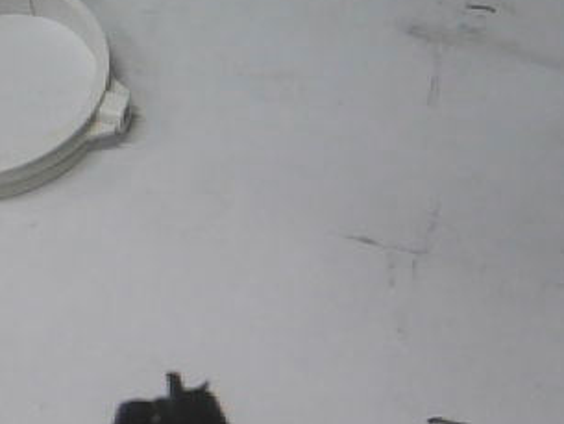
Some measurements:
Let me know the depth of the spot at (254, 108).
0.437 metres
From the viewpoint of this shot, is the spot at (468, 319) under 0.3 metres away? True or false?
false
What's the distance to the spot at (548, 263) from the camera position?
0.402 metres
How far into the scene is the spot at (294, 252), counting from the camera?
0.398 metres
